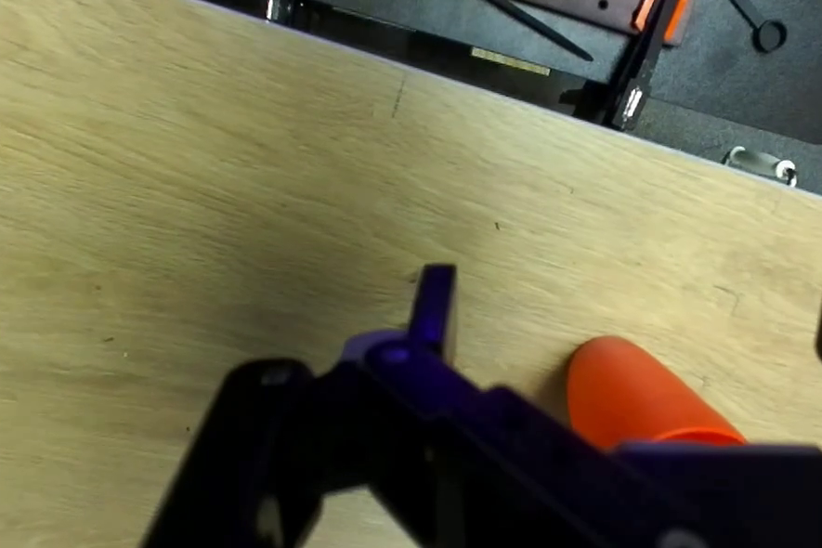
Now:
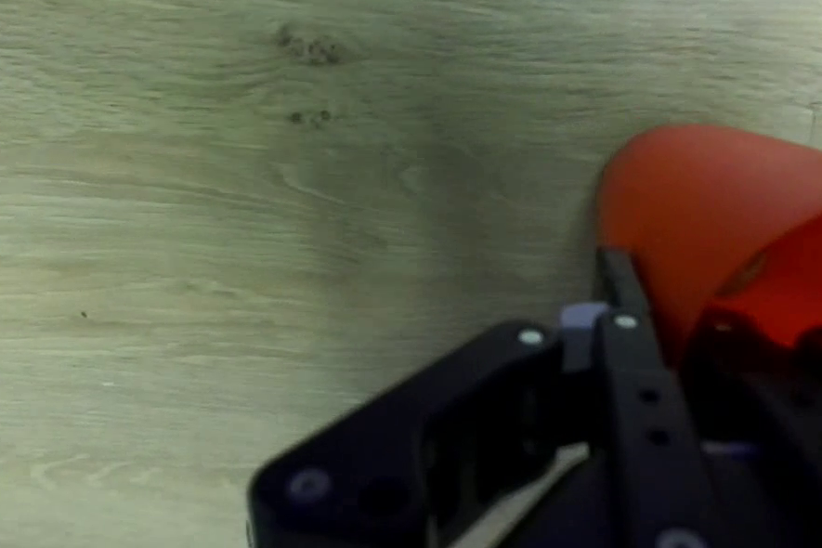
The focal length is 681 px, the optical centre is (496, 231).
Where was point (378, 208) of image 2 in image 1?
hidden
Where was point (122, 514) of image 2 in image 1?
out of view
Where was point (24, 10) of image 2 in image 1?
[243, 223]
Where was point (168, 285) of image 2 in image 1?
hidden
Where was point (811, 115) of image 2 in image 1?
[701, 383]
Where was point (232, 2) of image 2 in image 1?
[387, 250]
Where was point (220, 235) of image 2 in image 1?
hidden
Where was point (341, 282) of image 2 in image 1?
hidden
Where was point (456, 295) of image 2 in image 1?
hidden
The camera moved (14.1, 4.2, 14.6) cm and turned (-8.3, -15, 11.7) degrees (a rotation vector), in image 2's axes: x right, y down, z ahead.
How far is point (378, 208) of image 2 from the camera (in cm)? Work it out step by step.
Same point in image 1: hidden, so can't triangulate
Depth by eye ≈ 29.0 cm
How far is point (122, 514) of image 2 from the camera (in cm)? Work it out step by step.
Same point in image 1: out of view, so can't triangulate
Depth by eye ≈ 35.9 cm
